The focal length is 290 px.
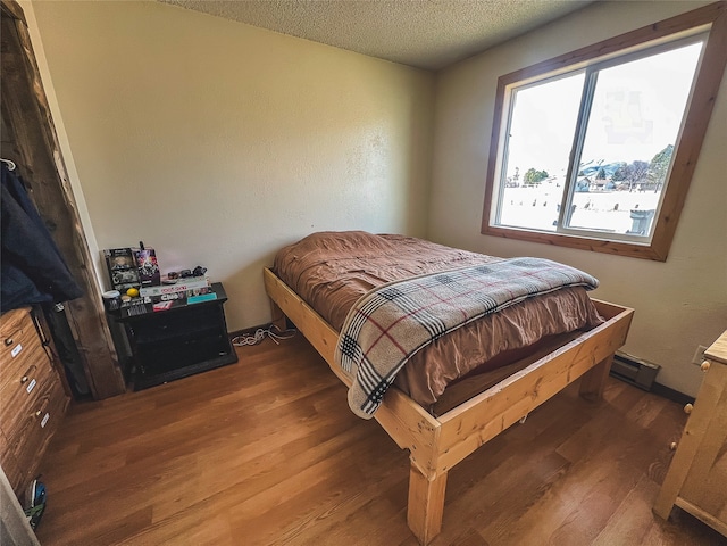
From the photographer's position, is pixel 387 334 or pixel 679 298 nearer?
pixel 387 334

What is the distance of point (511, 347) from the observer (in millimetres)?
1198

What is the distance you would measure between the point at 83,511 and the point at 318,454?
3.03 ft

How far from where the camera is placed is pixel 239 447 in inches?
56.8

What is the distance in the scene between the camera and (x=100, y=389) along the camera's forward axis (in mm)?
1753

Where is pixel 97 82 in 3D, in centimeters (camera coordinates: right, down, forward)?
(-156, -112, 173)

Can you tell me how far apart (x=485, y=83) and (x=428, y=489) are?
295 cm

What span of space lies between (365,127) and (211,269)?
1.80 meters

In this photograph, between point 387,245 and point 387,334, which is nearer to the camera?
point 387,334

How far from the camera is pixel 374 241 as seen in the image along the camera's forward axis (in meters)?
2.58

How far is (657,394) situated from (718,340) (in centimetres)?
106

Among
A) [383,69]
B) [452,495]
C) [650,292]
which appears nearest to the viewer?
[452,495]

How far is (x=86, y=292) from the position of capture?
5.29 ft

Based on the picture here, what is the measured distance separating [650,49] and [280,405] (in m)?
3.01

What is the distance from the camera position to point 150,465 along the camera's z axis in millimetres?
1349

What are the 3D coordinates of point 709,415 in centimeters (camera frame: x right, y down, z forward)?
(114, 47, 97)

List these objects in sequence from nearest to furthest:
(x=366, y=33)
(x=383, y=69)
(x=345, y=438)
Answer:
1. (x=345, y=438)
2. (x=366, y=33)
3. (x=383, y=69)

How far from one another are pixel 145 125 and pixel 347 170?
58.0 inches

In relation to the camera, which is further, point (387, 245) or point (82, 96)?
point (387, 245)

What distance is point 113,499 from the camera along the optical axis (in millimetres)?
1200

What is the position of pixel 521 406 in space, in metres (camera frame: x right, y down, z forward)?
(0.62, 0.52, 1.15)

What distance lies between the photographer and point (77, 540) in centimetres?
106

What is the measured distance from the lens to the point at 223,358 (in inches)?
82.7
